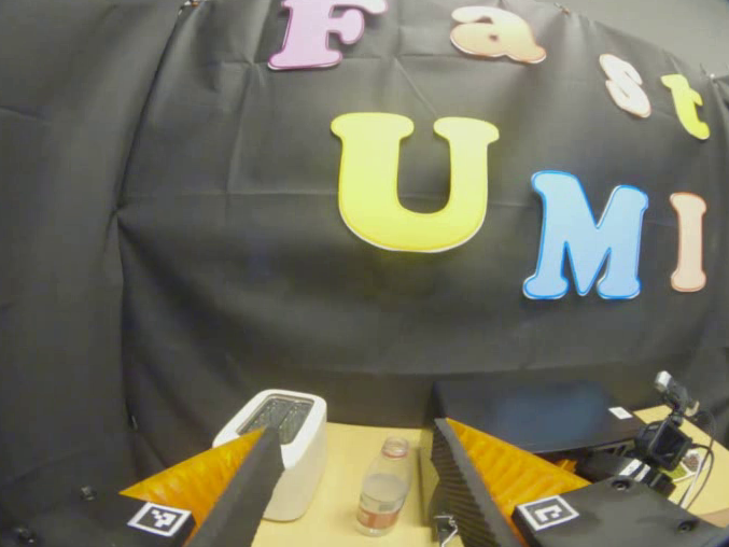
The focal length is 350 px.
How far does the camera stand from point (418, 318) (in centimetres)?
71.4

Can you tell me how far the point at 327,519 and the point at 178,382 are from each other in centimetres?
56.5

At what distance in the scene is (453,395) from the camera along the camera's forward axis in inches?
21.96

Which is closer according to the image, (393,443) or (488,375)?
(393,443)

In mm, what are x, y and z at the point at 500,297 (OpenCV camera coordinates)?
(293, 59, 702)

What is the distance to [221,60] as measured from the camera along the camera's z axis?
2.193 feet

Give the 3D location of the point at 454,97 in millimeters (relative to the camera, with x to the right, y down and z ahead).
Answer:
(209, -450, 666)

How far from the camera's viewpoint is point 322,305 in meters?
0.72

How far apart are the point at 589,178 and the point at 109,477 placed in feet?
4.73

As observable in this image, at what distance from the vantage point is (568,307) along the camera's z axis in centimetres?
69.5

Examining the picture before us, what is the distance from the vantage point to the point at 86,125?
50.3 centimetres

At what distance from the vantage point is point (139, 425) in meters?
0.78

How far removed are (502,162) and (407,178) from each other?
0.22 meters

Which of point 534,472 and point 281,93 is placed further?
point 281,93

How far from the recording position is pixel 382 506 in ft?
1.18

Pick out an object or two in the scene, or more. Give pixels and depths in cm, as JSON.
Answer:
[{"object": "bottle", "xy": [384, 490], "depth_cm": 35.9}, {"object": "toaster", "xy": [303, 467], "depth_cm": 40.6}]

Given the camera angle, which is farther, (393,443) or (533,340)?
(533,340)

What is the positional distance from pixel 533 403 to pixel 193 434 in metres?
0.86
